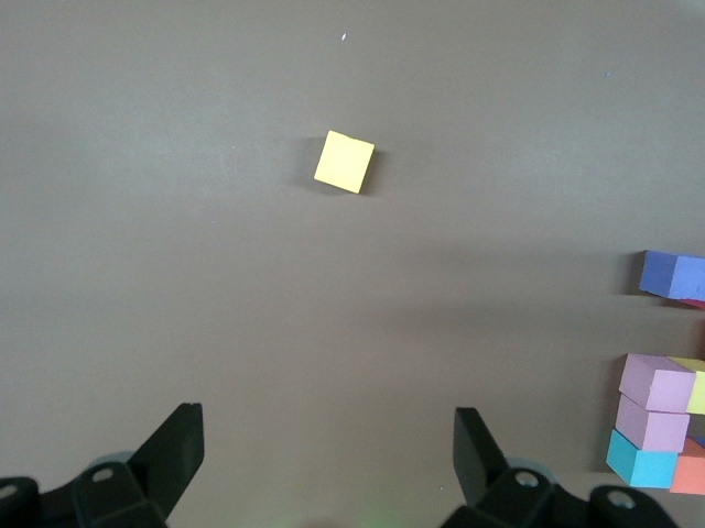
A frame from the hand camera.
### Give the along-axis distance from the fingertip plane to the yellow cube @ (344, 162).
Around 383 millimetres.

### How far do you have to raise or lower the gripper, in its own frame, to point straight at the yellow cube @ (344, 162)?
162 millimetres up.

